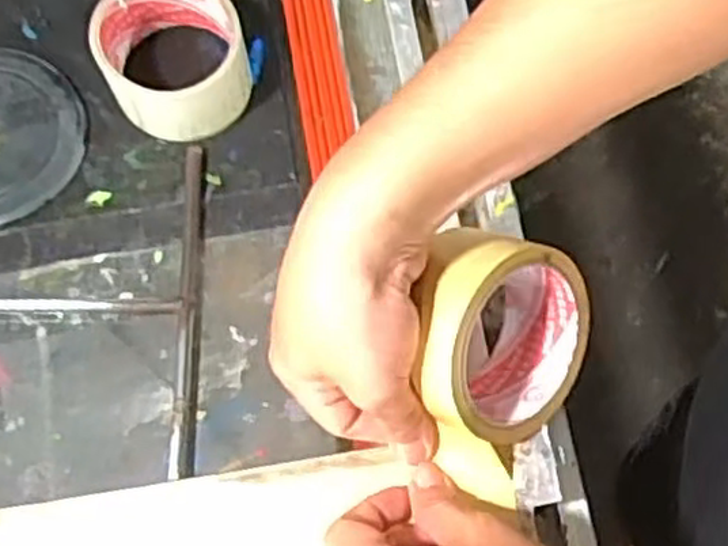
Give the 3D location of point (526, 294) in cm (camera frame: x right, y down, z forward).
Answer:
(8.3, 1.1, 47.3)

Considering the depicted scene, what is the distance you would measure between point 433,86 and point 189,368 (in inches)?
9.79

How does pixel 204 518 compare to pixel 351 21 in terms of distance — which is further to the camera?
pixel 351 21

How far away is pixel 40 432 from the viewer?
52.2 centimetres

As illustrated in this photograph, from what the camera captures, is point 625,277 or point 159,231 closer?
point 159,231

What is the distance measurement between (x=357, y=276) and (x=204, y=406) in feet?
0.62

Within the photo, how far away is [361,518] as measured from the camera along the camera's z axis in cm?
41.6

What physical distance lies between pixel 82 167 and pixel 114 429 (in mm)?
162

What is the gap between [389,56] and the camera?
595 millimetres

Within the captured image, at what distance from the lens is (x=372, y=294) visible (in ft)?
1.24

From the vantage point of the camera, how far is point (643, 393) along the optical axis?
4.270ft

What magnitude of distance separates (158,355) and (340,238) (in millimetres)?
207

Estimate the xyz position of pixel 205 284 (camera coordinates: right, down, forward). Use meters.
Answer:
(-0.091, 0.007, 0.548)

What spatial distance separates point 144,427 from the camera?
52.2 cm

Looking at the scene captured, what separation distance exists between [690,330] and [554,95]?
1127 millimetres

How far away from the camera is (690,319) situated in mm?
1379

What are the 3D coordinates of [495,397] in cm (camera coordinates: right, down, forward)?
(6.7, 6.3, 46.7)

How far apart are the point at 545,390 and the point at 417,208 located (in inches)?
5.46

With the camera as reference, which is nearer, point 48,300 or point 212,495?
point 212,495

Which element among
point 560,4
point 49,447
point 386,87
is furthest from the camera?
point 386,87

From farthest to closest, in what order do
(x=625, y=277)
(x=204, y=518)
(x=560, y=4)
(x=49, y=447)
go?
(x=625, y=277), (x=49, y=447), (x=204, y=518), (x=560, y=4)

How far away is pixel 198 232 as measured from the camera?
56.0 centimetres

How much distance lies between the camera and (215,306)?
1.781 ft
